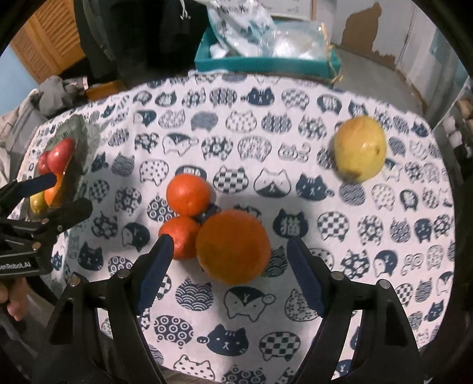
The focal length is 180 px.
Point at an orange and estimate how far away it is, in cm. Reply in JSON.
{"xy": [233, 248], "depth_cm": 13.1}
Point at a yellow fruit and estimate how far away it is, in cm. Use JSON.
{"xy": [360, 139], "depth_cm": 14.8}
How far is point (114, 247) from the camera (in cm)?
18.9
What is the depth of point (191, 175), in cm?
18.0
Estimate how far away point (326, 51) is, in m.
0.271
